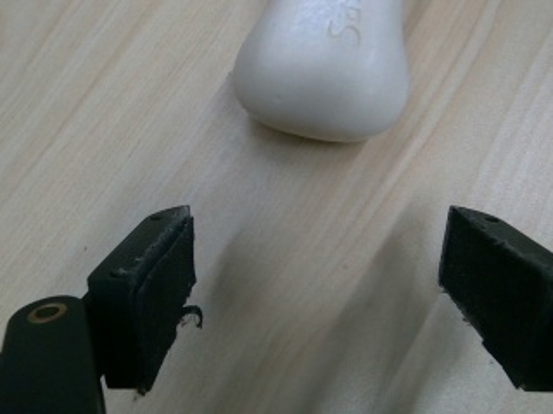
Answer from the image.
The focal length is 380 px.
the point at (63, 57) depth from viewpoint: 14.1 centimeters.
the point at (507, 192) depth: 12.0 centimeters.
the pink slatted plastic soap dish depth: Pink slatted plastic soap dish not visible.
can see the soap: YES.
